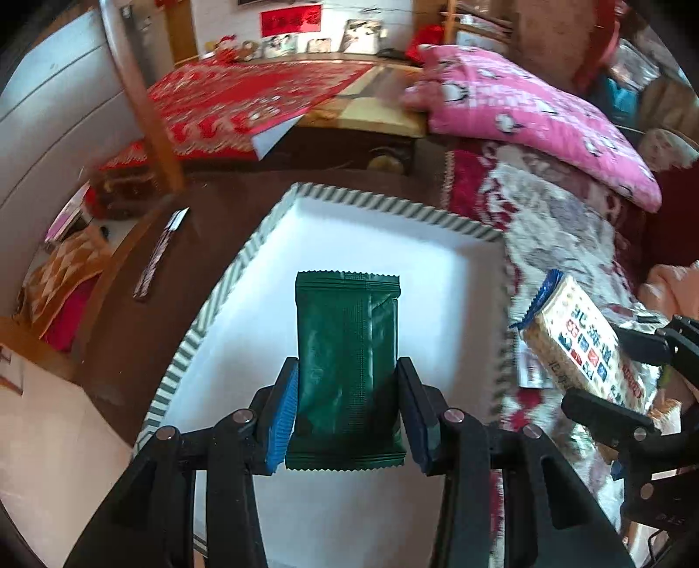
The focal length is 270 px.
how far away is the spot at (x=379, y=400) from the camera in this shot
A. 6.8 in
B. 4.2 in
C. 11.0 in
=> B.
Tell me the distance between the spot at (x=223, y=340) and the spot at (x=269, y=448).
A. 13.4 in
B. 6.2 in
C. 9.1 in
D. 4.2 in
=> B.
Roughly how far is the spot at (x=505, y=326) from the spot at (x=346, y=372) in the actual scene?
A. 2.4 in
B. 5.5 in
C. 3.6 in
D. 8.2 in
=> B.
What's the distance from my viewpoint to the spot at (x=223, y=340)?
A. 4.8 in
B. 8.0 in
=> B.
